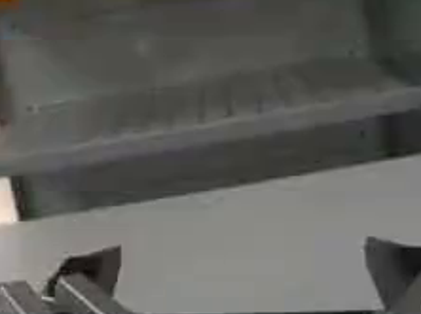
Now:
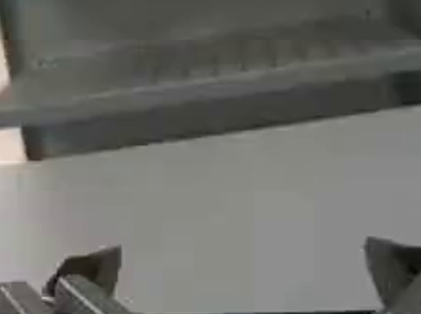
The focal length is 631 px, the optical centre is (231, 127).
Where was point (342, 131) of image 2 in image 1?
[320, 184]
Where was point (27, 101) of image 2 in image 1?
[15, 150]
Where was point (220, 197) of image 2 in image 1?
[199, 257]
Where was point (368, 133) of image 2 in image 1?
[346, 186]
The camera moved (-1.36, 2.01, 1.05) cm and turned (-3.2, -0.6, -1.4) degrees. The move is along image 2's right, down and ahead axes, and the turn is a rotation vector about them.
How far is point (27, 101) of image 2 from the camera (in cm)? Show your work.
In image 1: (15, 150)
Lens distortion: small
Without the rotation = (15, 150) rotated by (3.2, 0.6, 1.4) degrees = (22, 110)
Shift in y = 110 - 101 = 9 px, too small to triangulate
Depth by eye: about 120.8 cm
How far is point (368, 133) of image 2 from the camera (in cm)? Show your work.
In image 1: (346, 186)
Lens distortion: small
Without the rotation = (346, 186) rotated by (3.2, 0.6, 1.4) degrees = (351, 154)
Shift in y = 154 - 133 = 21 px
Pixels from centre = 154 - 127 = 27 px
Depth = (focal length * move down - pixels from centre * move ahead) / shift = (631 * 2.01 - 27 * 1.05) / 21 = (1268.31 - 28.35) / 21 = 1239.96 / 21 = 59.0 cm
